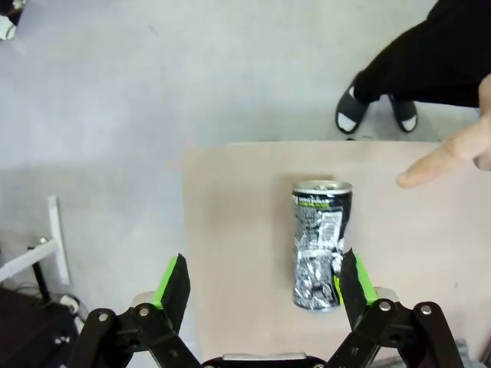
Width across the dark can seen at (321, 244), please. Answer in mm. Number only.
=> 41
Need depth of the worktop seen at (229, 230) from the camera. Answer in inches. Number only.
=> 10.4
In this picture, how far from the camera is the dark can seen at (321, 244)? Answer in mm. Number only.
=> 218
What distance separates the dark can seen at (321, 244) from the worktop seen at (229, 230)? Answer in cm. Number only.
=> 9.0
